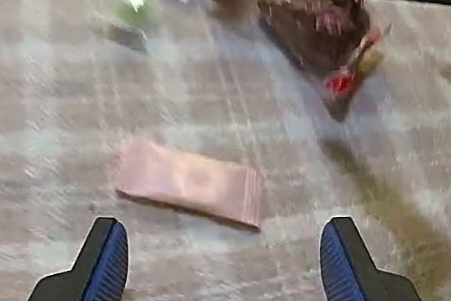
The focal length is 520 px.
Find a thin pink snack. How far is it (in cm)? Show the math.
Location: (190, 182)
Edge pixels: (120, 164), (262, 199)
Size in the image = √((262 - 120)² + (199 - 164)²) = 146 px
True size ≈ 4.9 cm
Distance = focal length × true size / size in the image = 520 × 4.9 / 146 = 17.5 cm
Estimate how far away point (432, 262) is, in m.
0.177
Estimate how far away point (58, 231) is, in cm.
14.5
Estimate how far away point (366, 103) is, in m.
0.219
